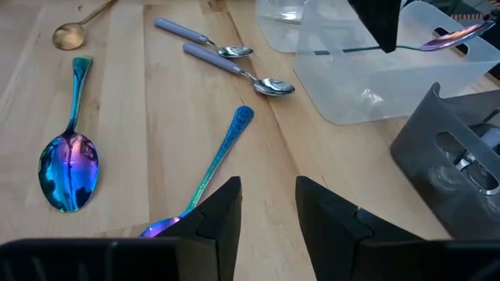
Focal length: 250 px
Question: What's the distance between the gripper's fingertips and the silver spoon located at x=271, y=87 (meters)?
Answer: about 0.208 m

